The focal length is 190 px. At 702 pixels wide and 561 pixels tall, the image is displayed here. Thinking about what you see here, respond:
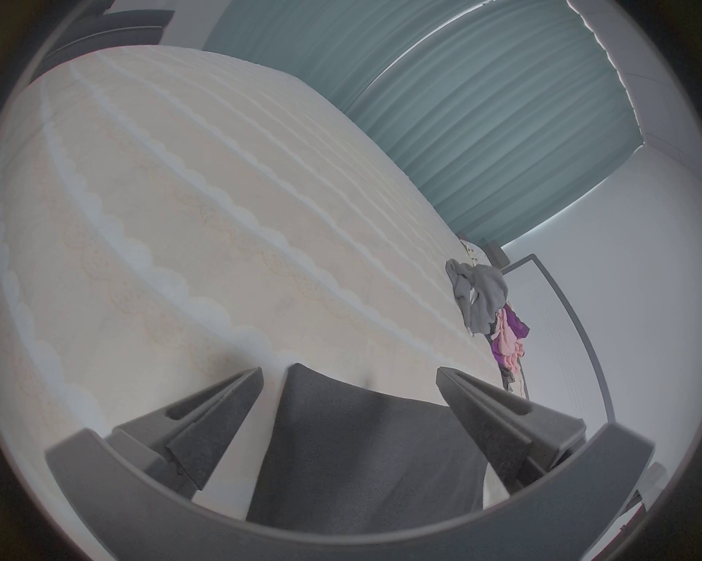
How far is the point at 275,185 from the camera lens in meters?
0.174

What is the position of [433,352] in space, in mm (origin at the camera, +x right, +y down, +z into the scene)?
(110, 95, 229)

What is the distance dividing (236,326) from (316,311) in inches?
2.29

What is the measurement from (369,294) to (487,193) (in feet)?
5.388

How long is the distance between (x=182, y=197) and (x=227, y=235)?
4.6 cm

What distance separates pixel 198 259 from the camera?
0.096 m

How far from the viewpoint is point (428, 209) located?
85.8 centimetres

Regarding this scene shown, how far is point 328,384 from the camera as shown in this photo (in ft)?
0.360

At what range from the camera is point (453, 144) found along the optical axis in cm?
106.8

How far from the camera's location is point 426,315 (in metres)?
0.263

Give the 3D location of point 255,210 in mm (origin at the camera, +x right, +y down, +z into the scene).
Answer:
(-79, -58, 142)

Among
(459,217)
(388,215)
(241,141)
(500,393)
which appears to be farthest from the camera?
(459,217)

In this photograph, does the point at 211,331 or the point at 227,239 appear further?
the point at 227,239

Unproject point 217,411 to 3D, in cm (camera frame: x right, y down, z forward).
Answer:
(-4.9, 4.8, 5.2)

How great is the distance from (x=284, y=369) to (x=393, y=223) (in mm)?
322

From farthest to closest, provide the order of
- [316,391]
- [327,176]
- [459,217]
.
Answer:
[459,217] > [327,176] > [316,391]

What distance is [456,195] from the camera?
1.319 m

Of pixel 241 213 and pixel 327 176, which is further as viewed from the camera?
pixel 327 176

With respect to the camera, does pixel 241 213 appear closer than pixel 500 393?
No

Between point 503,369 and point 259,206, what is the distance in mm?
739

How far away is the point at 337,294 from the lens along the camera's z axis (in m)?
0.163

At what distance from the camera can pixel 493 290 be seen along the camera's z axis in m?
0.394

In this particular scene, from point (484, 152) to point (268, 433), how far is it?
171.4 centimetres
